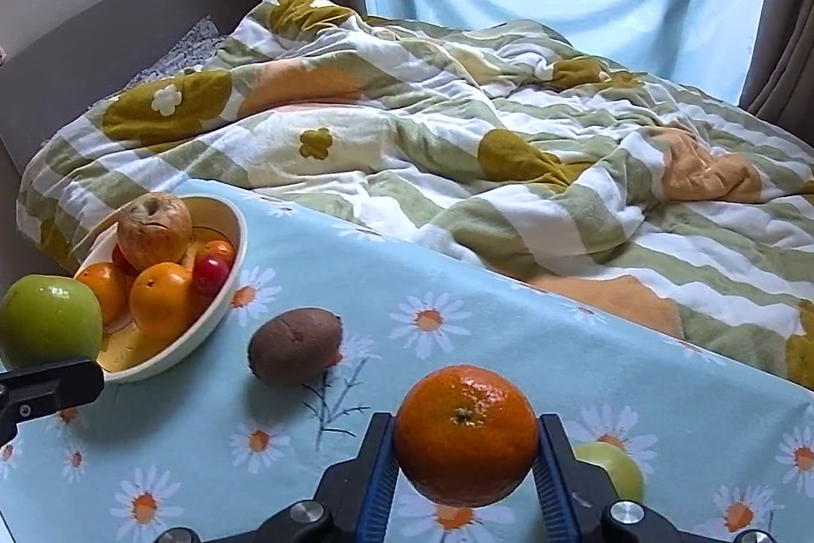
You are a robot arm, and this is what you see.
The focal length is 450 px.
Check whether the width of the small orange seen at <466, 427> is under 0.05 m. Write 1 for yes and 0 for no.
1
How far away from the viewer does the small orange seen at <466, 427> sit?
Approximately 0.101 m.
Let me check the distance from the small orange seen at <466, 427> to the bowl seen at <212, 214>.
About 0.355 m, straight-line.
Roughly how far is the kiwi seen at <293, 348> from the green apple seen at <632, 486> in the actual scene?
It's about 0.202 m.
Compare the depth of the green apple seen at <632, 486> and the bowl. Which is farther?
The bowl is farther.
